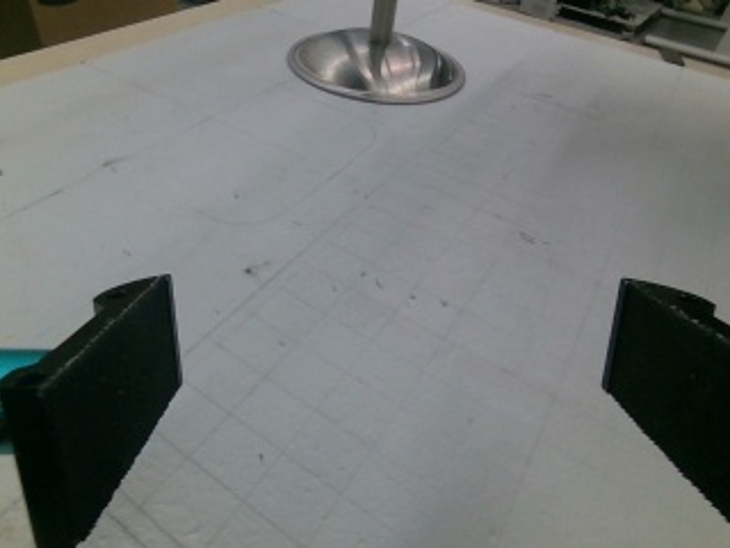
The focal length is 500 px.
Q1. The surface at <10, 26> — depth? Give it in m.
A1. roughly 1.382 m

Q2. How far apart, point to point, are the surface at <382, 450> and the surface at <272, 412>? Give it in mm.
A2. roughly 40 mm

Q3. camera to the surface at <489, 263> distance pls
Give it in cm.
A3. roughly 25.5 cm

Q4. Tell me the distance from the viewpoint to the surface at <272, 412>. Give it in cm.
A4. roughly 17.4 cm

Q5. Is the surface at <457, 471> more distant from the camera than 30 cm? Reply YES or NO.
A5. NO

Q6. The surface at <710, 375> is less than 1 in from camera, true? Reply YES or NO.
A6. NO

